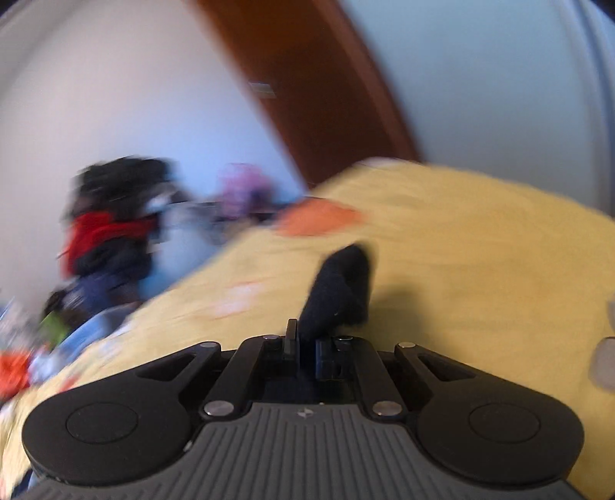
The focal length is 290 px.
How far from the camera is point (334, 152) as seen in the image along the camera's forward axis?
6.748ft

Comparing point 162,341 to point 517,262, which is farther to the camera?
point 162,341

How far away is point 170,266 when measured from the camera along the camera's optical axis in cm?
150.3

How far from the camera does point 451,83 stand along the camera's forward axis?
652 mm

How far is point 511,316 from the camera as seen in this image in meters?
0.133

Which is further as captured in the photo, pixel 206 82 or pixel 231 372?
pixel 206 82

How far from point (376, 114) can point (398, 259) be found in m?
2.167

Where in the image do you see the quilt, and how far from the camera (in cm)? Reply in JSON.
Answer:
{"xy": [481, 269], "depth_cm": 17.3}

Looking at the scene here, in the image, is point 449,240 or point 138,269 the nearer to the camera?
point 449,240

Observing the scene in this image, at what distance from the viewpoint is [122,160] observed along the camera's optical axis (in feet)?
5.411

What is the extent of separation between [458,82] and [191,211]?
1.520 m

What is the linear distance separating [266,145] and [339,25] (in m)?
1.162

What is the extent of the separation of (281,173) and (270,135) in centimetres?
30.4

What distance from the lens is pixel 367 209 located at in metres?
0.325

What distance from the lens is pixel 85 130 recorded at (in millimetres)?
1558

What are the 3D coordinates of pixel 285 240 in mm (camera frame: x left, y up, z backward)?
(25, 23, -382)

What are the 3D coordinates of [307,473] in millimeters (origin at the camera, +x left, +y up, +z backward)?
(-1, -37, -39)

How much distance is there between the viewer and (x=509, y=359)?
116 millimetres
